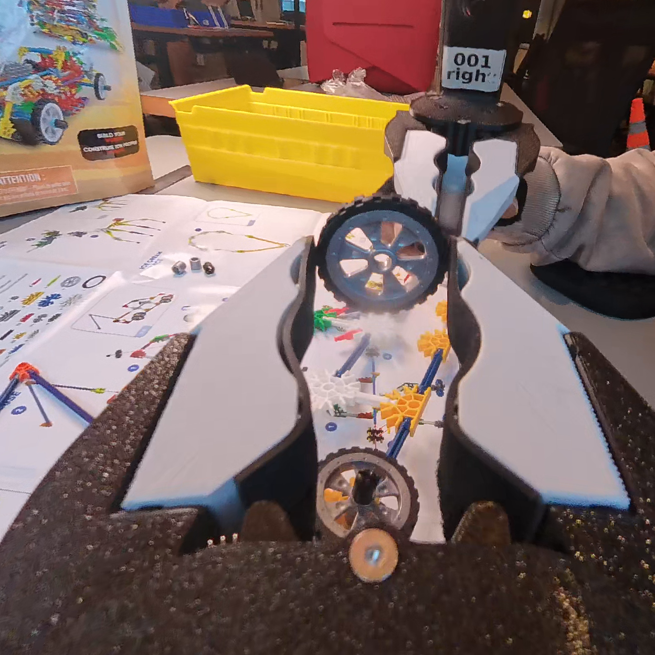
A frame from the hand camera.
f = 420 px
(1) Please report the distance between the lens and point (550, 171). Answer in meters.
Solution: 0.332 m, roughly.
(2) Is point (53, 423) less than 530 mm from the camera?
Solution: Yes
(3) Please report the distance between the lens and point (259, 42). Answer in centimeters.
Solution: Estimated at 344.9 cm.
